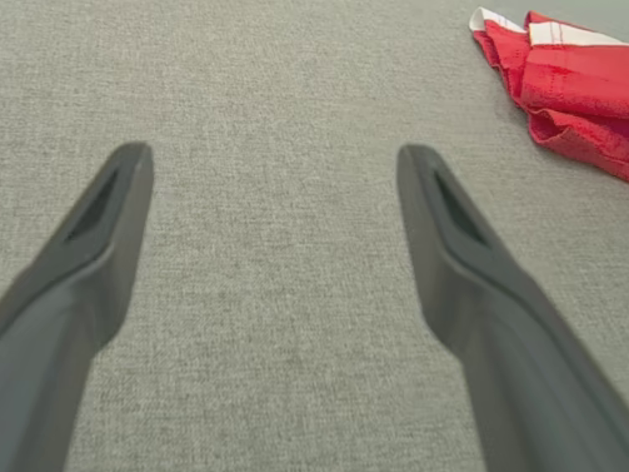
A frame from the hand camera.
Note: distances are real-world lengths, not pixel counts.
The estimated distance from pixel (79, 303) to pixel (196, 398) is 4.3 inches.
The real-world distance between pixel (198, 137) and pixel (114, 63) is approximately 2.4 inches.
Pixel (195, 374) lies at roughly 7.1 inches from the camera.
